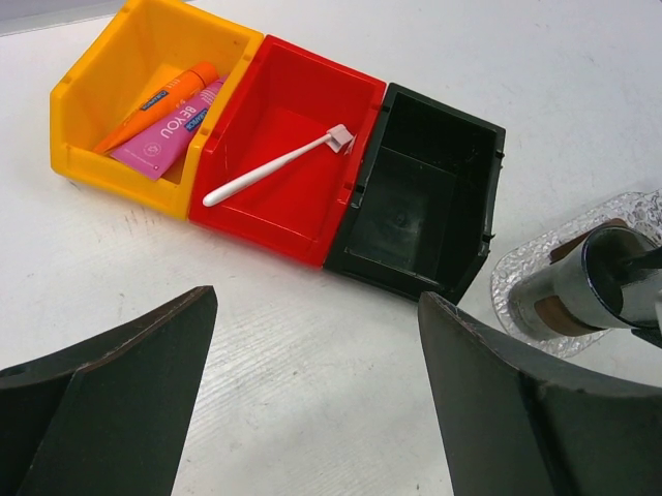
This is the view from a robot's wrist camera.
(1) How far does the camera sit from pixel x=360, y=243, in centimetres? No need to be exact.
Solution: 40 cm.
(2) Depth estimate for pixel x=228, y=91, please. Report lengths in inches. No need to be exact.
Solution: 13 in.
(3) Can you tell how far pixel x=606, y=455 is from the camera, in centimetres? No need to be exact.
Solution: 5 cm.
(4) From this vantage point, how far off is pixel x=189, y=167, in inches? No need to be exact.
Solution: 13 in.
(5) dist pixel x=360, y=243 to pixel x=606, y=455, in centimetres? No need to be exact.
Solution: 34 cm.
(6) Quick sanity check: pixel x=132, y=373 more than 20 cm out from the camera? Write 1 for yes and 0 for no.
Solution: 0
